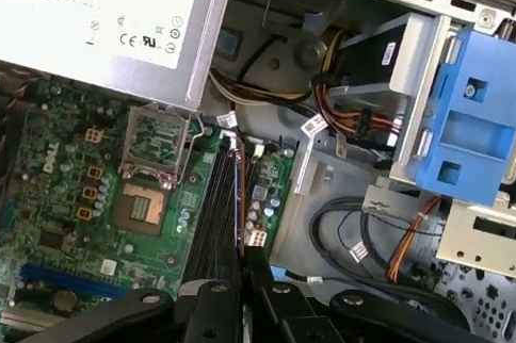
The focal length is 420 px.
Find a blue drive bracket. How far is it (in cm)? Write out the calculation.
Pixel: (480, 92)
Endpoints: (449, 195), (497, 38)
Size in the image = √((497 − 449)² + (195 − 38)²) = 164 px
Actual size ≈ 8.1 cm
Distance = focal length × actual size ÷ size in the image = 420 × 8.1 ÷ 164 = 20.7 cm
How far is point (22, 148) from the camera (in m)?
0.357
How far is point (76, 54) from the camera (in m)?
0.211
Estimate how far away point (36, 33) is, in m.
0.209
